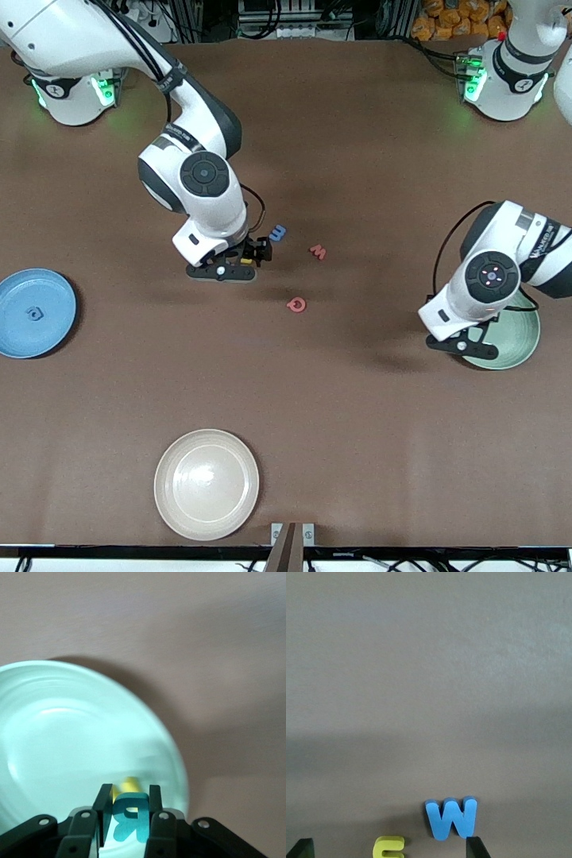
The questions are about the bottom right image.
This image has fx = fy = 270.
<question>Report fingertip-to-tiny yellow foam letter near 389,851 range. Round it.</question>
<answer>6 cm in a straight line.</answer>
